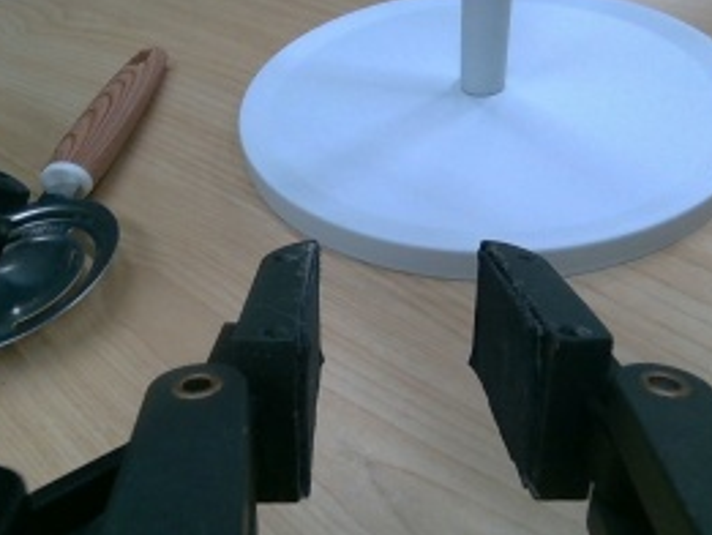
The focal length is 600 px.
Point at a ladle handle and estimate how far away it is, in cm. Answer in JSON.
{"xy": [91, 146], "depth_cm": 24.4}
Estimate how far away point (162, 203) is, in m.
0.23
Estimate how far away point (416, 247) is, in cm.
18.5
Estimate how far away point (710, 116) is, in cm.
21.9
